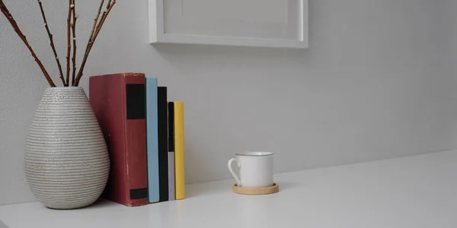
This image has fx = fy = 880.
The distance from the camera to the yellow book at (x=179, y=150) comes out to 1.7 meters.
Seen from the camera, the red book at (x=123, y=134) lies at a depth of 1.6 meters.
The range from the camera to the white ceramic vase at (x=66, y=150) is 1.6 meters.
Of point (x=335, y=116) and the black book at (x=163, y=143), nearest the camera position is the black book at (x=163, y=143).
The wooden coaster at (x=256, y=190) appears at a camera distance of 1.8 meters.
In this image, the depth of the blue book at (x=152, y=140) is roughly 1.7 meters.
